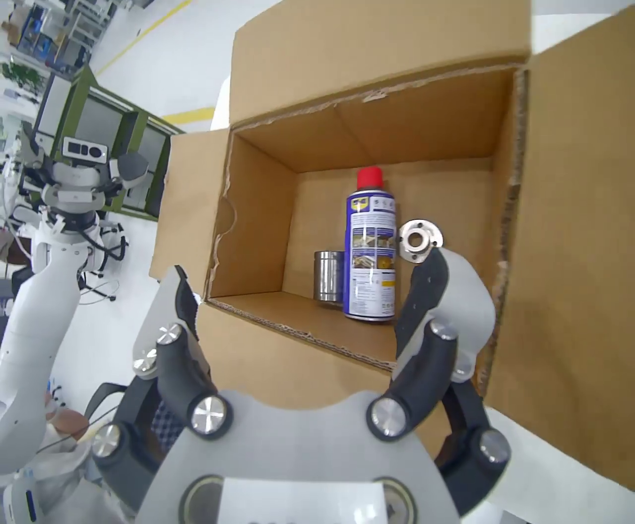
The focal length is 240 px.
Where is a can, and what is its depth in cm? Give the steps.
Location: (371, 247)
Edges: (368, 322), (372, 167)
Span in pixels = sqrt((372 - 368)**2 + (322 - 167)**2) = 155 px
Physical span ~ 19.6 cm
Distance from the camera = focal length * physical span / span in pixels = 240 * 19.6 / 155 = 30.3 cm
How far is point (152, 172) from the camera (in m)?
1.622
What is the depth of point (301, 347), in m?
0.214
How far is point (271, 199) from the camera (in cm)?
38.9
